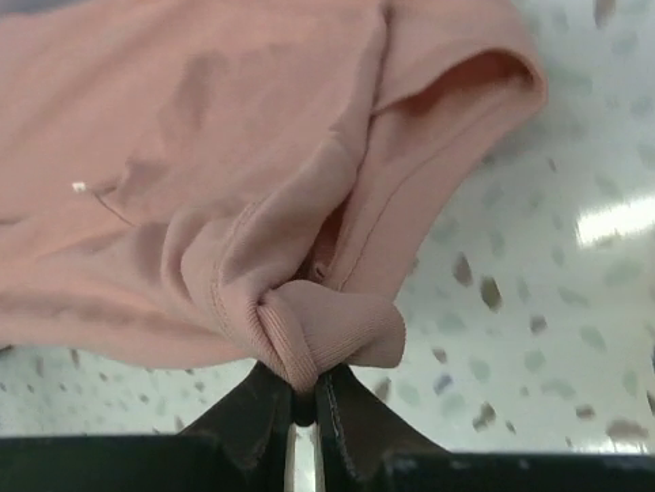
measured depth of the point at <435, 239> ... 37 centimeters
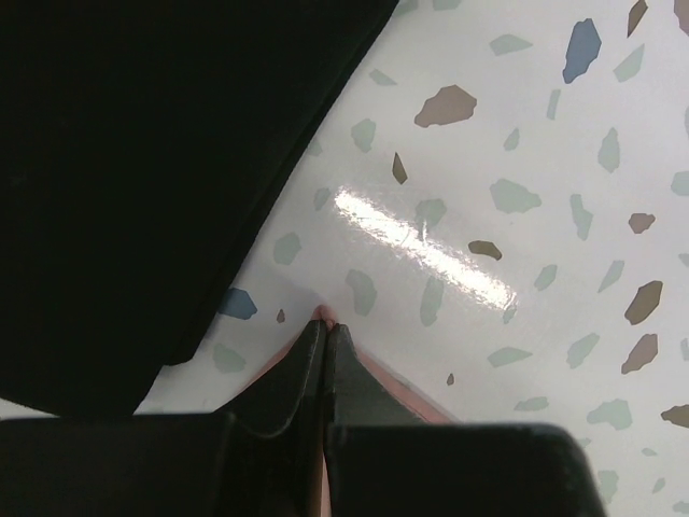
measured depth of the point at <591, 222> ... 16 centimeters
